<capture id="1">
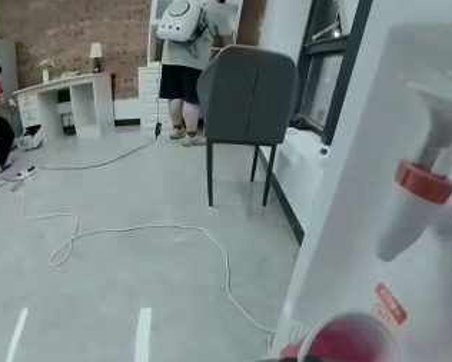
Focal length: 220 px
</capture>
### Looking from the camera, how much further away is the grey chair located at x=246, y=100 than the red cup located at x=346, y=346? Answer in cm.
88.1

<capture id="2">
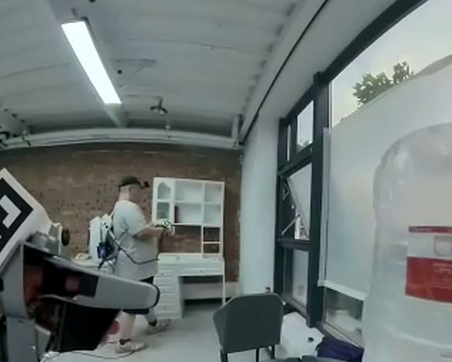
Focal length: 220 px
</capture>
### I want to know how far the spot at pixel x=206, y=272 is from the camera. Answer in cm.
270.3

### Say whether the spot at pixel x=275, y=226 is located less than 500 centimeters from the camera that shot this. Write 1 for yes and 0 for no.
1

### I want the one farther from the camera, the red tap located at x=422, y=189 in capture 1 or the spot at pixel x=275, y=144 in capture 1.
spot at pixel x=275, y=144 in capture 1

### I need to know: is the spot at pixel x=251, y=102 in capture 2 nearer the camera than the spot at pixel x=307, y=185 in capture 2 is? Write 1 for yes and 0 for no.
0

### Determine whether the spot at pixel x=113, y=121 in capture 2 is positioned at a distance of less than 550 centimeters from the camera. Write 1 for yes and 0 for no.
1

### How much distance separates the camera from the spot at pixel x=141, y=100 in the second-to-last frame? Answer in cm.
254.4

